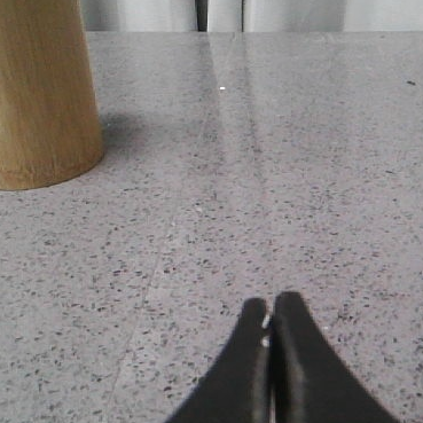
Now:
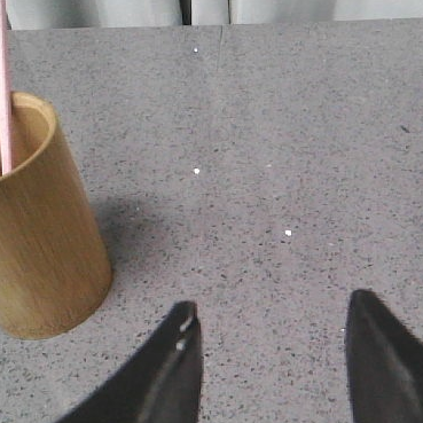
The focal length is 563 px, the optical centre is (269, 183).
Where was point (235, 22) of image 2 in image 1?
[247, 30]
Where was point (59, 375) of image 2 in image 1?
[32, 212]
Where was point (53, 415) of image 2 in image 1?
[19, 237]
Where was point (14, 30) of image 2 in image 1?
hidden
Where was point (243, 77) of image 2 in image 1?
[252, 55]
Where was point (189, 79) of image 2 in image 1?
[200, 56]
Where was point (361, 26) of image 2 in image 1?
[367, 33]
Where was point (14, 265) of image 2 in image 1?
[3, 61]
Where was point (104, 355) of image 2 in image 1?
[85, 201]
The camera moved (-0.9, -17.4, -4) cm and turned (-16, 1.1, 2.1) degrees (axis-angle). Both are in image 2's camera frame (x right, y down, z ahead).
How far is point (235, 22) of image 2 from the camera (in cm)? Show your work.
In image 1: (247, 30)
Lens distortion: small
Corrected for the turn = (247, 30) rotated by (16, -1.1, -2.1) degrees = (223, -157)
Shift in y = -157 - 22 = -179 px
Pixels from centre = -157 - 183 = -340 px
Depth = (focal length · move down - pixels from centre · move ahead) / shift = (563 · (-17.4) - (-340) · (-4)) / (-179) = (-9796.2 - 1360) / (-179) = -11156.2 / (-179) = 62.3 cm
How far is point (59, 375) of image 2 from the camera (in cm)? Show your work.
In image 1: (32, 212)
Lens distortion: small
Corrected for the turn = (32, 212) rotated by (16, -1.1, -2.1) degrees = (12, 61)
Shift in y = 61 - 375 = -314 px
Pixels from centre = 61 - 183 = -122 px
Depth = (focal length · move down - pixels from centre · move ahead) / shift = (563 · (-17.4) - (-122) · (-4)) / (-314) = (-9796.2 - 488) / (-314) = -10284.2 / (-314) = 32.8 cm
